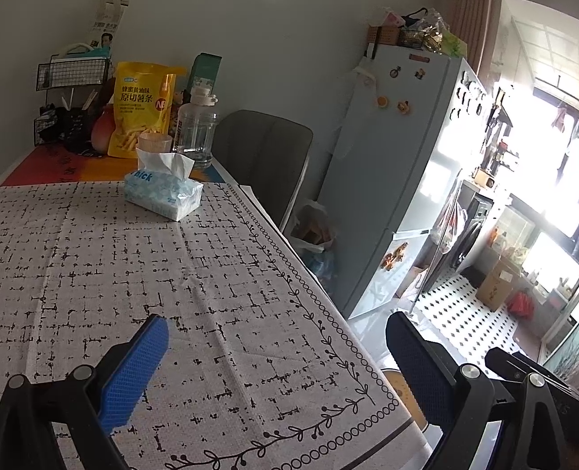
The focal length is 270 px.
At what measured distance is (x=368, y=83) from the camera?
1.171 metres

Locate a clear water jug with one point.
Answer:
(196, 130)

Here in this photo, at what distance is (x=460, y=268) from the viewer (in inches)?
92.06

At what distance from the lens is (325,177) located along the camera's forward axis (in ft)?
4.911

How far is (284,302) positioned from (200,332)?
0.441 feet

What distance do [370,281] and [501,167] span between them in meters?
2.463

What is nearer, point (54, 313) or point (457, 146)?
point (54, 313)

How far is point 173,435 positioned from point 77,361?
12.7 cm

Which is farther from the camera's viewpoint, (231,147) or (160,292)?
(231,147)

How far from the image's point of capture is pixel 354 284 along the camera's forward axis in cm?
139.1

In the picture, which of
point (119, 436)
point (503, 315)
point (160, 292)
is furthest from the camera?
point (503, 315)

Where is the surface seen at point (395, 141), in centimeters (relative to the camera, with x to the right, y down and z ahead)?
(48.4, -42.1, 112.3)

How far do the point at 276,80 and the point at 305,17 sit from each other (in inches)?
13.95

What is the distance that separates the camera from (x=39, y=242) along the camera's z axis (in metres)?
0.299

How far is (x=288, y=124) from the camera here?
101.8 cm

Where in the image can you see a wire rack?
(73, 74)

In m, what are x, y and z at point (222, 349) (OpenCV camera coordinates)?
(-0.075, 0.130, 0.285)

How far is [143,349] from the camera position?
85 mm

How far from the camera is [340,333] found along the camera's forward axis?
36.3 centimetres

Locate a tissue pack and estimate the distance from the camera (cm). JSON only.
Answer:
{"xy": [162, 190], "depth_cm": 46.4}

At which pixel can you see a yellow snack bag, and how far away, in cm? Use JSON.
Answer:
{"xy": [140, 117], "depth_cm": 63.6}
